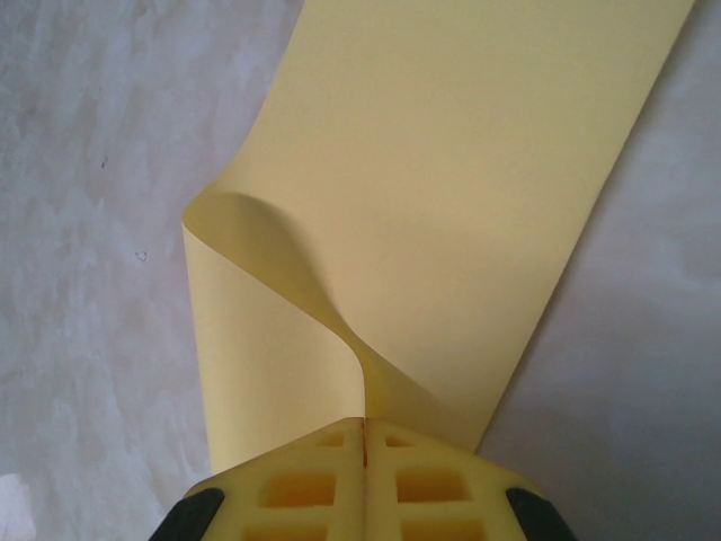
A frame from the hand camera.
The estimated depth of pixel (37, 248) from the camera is twenty-two centimetres.
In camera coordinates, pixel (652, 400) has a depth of seven centimetres.
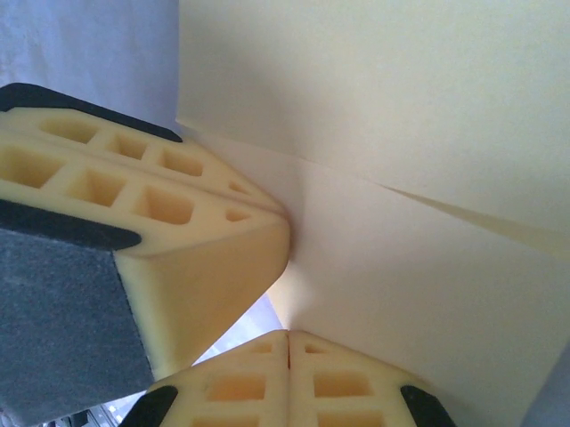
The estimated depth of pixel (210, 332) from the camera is seven centimetres.
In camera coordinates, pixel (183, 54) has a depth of ten centimetres.
